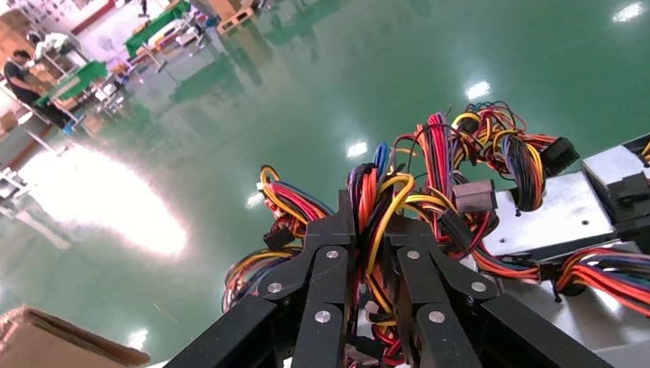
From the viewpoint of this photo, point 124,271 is 2.5 m away.
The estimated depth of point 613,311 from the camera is 0.2 m.
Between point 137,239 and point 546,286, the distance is 2.9 m.
